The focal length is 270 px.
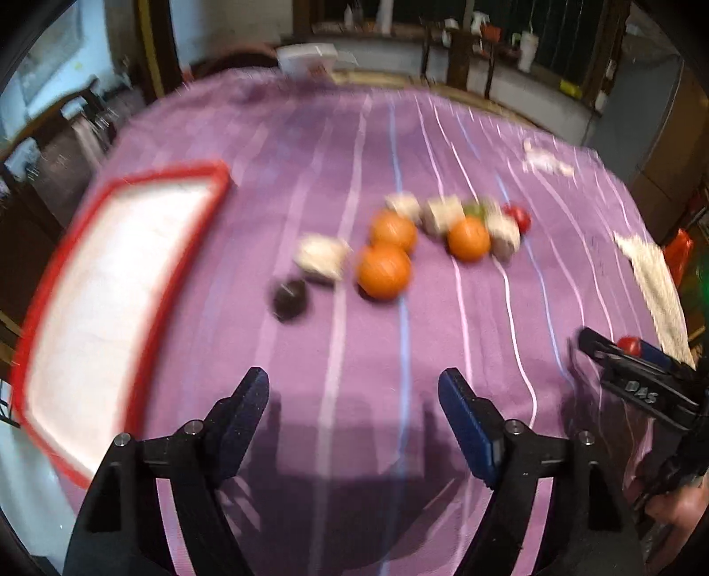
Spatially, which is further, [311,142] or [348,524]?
[311,142]

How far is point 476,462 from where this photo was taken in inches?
2.64

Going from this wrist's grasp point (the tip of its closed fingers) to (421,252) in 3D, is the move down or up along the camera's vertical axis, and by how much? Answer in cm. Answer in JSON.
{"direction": "up", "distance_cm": 7.0}

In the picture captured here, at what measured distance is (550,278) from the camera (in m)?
0.197

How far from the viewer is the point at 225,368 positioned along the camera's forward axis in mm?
149

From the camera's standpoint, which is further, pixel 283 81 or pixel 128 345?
pixel 283 81

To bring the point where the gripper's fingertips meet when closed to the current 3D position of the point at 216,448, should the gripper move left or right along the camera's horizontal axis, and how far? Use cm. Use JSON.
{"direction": "left", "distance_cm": 3.9}

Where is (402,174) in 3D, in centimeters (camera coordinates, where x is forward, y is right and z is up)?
(25.4, 5.0, 12.6)

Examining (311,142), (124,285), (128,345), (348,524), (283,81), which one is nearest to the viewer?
(348,524)

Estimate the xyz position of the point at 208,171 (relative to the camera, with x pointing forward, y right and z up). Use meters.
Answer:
(0.226, -0.147, 0.128)

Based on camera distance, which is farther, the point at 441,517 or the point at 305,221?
the point at 305,221

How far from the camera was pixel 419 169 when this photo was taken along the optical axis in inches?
10.33

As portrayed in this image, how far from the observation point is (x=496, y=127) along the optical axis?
14.95 inches

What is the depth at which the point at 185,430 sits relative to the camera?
0.213ft

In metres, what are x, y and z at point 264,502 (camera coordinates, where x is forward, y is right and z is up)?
(0.111, -0.048, -0.110)

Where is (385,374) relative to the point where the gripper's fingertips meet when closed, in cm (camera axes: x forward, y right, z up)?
(2.3, 1.9, -0.9)

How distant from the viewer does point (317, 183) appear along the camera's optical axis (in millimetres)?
234

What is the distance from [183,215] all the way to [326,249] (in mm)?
164

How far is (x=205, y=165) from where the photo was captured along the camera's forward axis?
221 millimetres

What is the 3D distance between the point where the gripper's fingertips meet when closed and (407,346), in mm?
47

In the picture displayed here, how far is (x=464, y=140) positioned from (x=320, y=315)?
0.339 m

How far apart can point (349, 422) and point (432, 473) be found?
56mm

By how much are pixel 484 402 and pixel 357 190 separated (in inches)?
7.94

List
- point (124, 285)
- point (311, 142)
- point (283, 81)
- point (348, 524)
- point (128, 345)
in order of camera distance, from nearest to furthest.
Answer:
point (348, 524)
point (128, 345)
point (124, 285)
point (311, 142)
point (283, 81)

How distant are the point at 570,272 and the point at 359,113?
14.11 inches

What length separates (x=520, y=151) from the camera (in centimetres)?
34.5

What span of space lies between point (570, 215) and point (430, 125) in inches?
9.21
